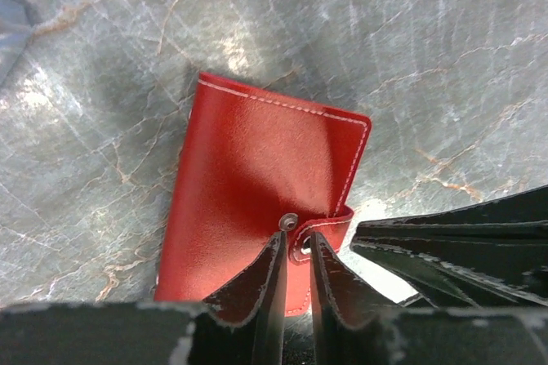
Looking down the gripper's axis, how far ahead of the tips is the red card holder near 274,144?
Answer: 2.2 cm.
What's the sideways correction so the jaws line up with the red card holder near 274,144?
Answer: Left by 0.9 cm.
